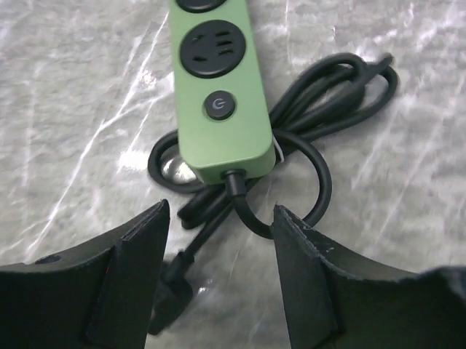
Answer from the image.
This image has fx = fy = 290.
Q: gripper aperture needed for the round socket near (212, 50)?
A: about 37 millimeters
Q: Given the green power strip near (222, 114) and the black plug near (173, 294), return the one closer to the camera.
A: the green power strip
